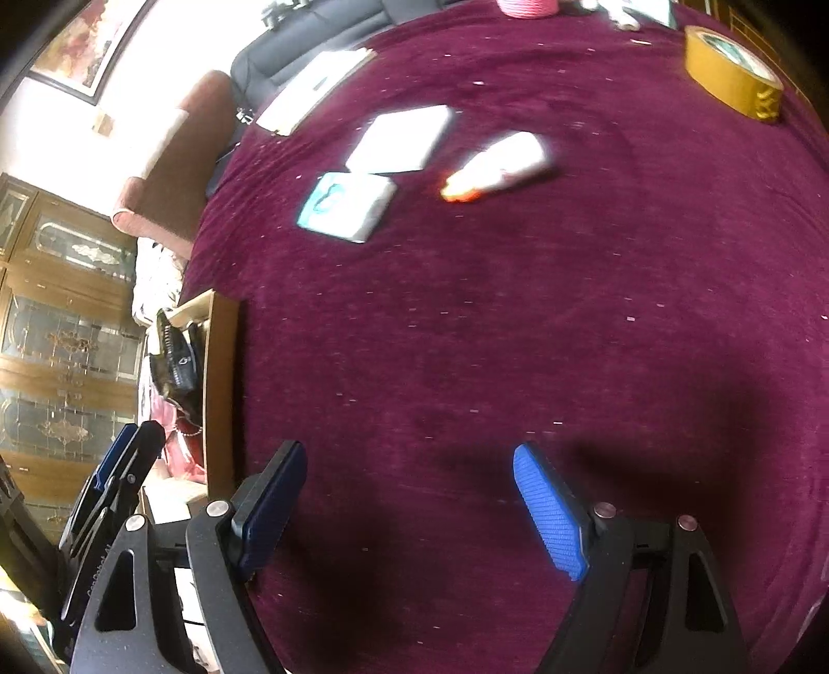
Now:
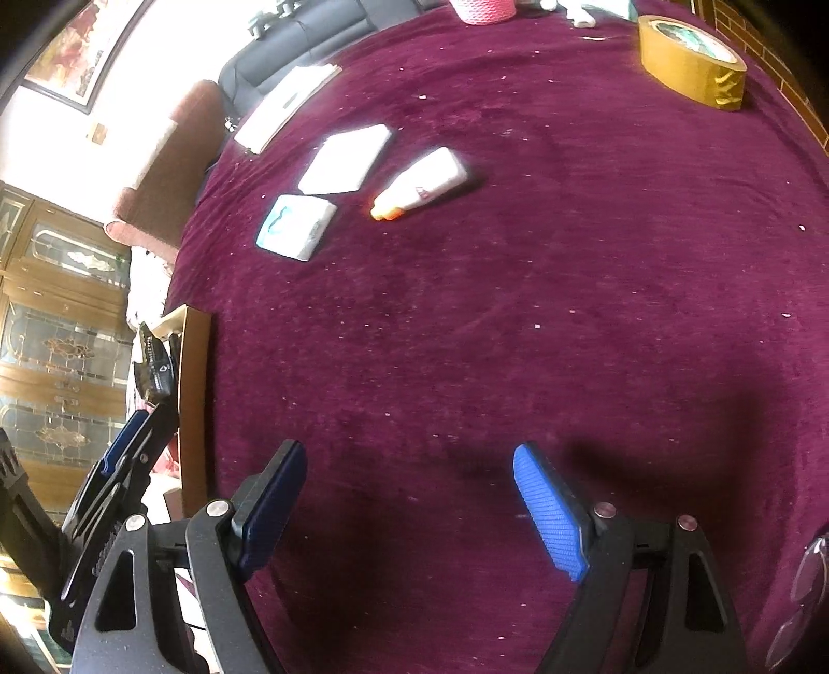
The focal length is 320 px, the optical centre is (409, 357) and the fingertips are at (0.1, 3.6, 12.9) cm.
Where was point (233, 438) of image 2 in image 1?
[271, 438]
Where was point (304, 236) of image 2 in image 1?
[361, 215]
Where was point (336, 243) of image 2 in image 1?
[398, 225]
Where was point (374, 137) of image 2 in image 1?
[437, 116]
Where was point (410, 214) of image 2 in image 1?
[486, 197]
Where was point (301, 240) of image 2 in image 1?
[358, 219]
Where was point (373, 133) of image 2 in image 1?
[433, 112]
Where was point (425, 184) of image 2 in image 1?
[507, 166]
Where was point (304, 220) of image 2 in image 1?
[360, 198]
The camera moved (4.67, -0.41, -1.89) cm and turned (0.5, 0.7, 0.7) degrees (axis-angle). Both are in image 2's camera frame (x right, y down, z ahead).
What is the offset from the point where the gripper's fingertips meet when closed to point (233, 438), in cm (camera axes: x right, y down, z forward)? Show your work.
Same point in image 1: (271, 438)
Lens distortion: too large to triangulate
Depth ≈ 26.0 cm
Right of the camera ≈ -16.4 cm
Down from the camera ≈ 7.6 cm
Offset = (right, down, depth) − fingertips = (-16.4, 7.6, 26.0) − (0.1, 3.6, 12.9) = (-16.5, 4.0, 13.1) cm
Between the fingers? no
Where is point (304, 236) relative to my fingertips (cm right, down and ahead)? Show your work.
Same point in image 1: (361, 215)
Lens distortion: too large to triangulate
Depth ≈ 23.8 cm
Right of the camera ≈ -8.6 cm
Down from the camera ≈ -9.9 cm
Offset = (right, down, depth) − fingertips = (-8.6, -9.9, 23.8) − (0.1, 3.6, 12.9) = (-8.7, -13.5, 10.9) cm
Between the fingers? no
